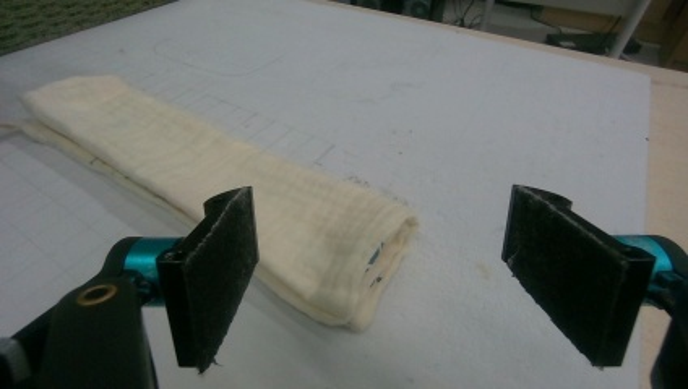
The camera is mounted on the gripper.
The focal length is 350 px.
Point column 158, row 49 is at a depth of 38.8 centimetres.
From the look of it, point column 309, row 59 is 36.6 centimetres from the camera.
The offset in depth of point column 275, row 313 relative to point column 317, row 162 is -7.9 centimetres.
